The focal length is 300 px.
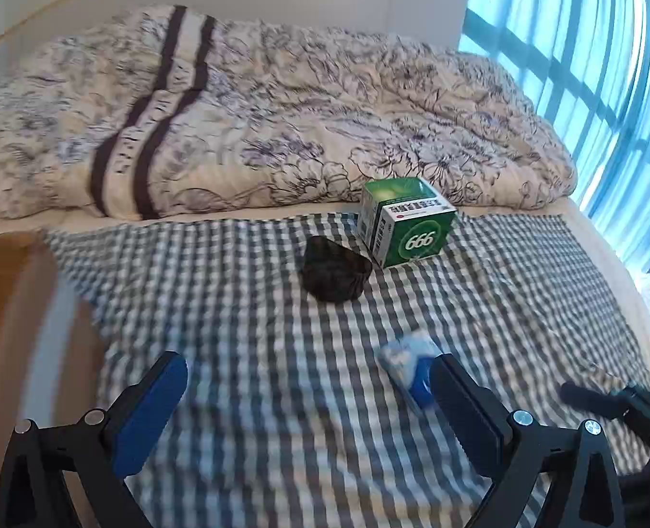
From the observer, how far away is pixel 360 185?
1.336 ft

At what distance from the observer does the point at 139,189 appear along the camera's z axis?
36.3cm

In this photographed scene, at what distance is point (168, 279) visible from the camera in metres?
0.302

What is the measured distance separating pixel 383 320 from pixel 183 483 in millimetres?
242

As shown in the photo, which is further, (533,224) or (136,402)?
(533,224)

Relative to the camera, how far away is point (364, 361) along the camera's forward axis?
26.3 centimetres

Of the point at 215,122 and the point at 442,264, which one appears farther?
the point at 215,122

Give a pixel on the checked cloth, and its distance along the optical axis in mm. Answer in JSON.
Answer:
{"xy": [247, 422], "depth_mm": 207}

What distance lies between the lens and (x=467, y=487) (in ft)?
0.565

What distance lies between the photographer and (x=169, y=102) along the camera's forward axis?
46.4 cm

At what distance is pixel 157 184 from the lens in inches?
14.27

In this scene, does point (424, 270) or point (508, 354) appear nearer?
point (508, 354)

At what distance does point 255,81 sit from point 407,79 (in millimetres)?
342

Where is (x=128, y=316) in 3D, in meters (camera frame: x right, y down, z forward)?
(-0.209, 0.056, 0.262)

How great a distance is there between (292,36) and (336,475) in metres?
0.855

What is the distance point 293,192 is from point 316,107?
0.801 feet

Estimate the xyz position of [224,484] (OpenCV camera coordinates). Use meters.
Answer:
(-0.073, 0.166, 0.167)

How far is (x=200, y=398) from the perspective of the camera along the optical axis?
21.3cm

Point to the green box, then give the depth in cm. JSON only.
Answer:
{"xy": [408, 223], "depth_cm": 30.1}

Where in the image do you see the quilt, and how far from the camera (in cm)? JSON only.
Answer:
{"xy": [247, 120], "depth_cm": 46.7}
